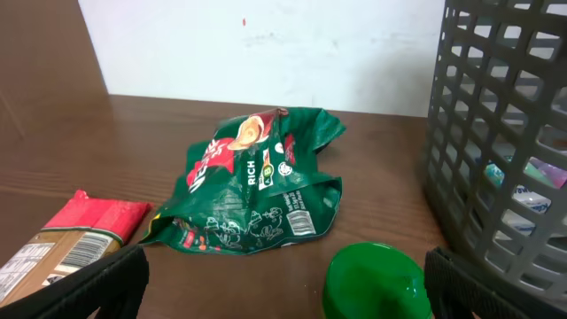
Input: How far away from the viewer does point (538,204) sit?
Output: Roughly 19.3 cm from the viewpoint.
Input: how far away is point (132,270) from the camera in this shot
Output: Point (132,270) sits about 8.9 cm away.
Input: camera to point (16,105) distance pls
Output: Around 50.2 cm.
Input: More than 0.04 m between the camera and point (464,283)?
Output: Yes
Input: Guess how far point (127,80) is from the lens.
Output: Roughly 67.2 cm.
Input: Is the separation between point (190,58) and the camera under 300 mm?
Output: No
